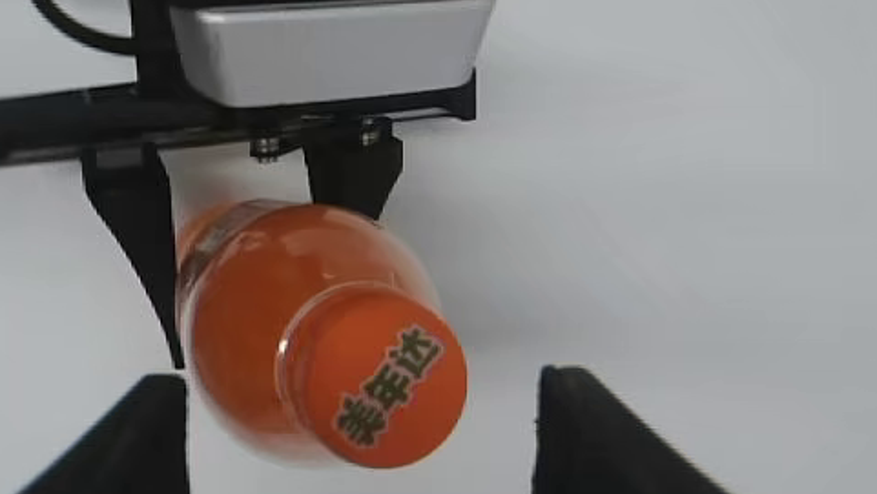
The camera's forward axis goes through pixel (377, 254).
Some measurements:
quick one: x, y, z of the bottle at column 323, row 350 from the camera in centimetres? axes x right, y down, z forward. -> (-0.9, 1.6, 15.0)
